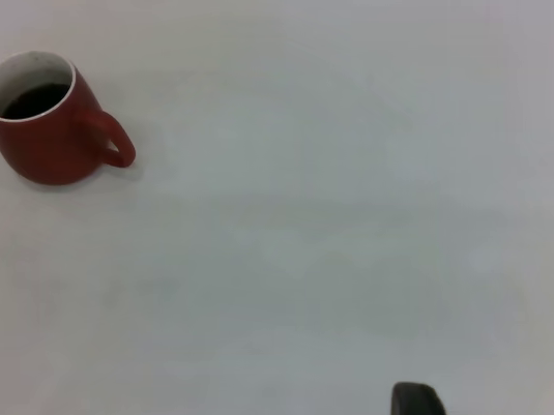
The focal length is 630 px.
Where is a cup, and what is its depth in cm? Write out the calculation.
Pixel: (42, 140)
Opposite edges: (5, 160), (92, 93)
Apparent span = sqrt((92 - 5)^2 + (160 - 93)^2) = 110 px
Real span ≈ 9.8 cm
Distance = focal length * real span / apparent span = 630 * 9.8 / 110 = 56.1 cm
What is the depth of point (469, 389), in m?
0.48
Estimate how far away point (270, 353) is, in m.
0.50
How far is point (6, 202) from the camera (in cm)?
57.2
